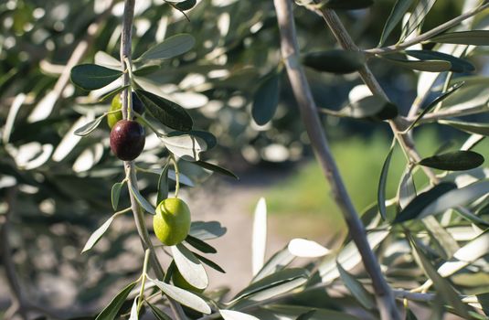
In the real world, how wide is the narrow green leaf at pixel (x=274, y=284) in cm?
1 cm
What's the distance from my viewpoint to the dark purple olive at pixel (x=127, y=140) in cm?
44 cm
Am I right that the dark purple olive at pixel (x=127, y=140) is wider than 4 cm?
no
How wide must the gripper open to fit around the ripe olive at pixel (x=172, y=221) in cm?
2 cm
